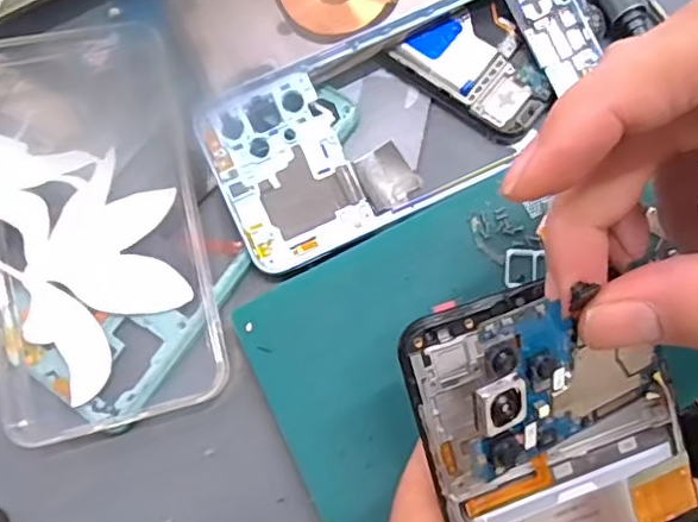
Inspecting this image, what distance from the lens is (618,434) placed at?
0.187m

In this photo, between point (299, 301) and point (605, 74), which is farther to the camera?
point (299, 301)

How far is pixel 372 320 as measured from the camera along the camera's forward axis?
246mm

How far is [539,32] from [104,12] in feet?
0.639

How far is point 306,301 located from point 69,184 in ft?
0.357

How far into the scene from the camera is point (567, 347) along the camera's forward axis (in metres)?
0.164

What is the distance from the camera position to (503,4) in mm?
279

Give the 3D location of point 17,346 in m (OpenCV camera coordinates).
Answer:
(-0.125, 0.032, 0.266)

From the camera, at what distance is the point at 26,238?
0.889 ft

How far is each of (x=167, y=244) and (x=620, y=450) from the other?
0.600 ft

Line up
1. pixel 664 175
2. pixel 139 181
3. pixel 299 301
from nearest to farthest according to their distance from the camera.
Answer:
pixel 664 175 → pixel 299 301 → pixel 139 181

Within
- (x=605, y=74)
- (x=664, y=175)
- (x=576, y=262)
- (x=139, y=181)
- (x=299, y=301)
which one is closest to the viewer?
(x=605, y=74)

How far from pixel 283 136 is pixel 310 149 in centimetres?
1.2

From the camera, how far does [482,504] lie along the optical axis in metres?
0.181

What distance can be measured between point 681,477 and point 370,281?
123mm

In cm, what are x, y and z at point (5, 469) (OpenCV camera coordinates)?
(-12.6, 7.7, 26.1)

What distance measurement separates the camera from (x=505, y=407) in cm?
15.8

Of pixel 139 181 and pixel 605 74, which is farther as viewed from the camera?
pixel 139 181

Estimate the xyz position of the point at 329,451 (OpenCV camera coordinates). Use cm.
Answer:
(-0.6, 6.5, 23.3)

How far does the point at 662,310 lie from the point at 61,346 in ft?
0.703

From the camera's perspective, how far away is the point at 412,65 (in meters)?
0.284

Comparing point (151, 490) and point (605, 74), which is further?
point (151, 490)

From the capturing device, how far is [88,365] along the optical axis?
0.861ft
